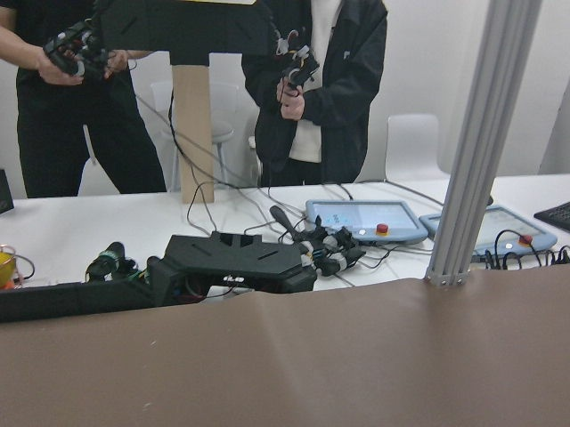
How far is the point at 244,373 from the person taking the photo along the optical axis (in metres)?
0.501

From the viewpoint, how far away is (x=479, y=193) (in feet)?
1.884

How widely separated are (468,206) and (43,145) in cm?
110.1

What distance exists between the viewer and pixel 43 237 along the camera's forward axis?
0.884 meters

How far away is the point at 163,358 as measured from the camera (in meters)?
0.511

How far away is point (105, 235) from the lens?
906 mm

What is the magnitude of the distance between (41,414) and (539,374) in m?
0.590

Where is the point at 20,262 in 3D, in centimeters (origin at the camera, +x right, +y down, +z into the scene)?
(-52.8, 9.3, 82.1)

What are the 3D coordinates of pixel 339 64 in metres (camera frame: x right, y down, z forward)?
(0.144, -0.404, 1.102)

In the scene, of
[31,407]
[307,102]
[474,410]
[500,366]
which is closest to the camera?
[31,407]

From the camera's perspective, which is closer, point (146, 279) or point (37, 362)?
point (37, 362)

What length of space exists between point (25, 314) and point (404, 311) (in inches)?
20.63

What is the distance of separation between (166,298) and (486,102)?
51.5cm

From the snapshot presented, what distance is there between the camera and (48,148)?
45.29 inches

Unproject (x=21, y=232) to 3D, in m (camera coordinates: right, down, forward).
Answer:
(-0.569, 0.036, 0.892)

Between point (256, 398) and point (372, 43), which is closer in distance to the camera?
point (256, 398)

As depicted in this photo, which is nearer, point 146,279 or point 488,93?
point 488,93

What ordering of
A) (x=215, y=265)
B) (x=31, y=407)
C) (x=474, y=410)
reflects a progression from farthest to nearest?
(x=215, y=265) → (x=474, y=410) → (x=31, y=407)

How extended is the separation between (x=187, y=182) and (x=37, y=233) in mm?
340

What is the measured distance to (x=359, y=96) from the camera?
1.104 meters

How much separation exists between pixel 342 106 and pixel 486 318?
67.9cm

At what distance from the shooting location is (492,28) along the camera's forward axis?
0.499m

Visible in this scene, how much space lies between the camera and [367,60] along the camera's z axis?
3.588 feet
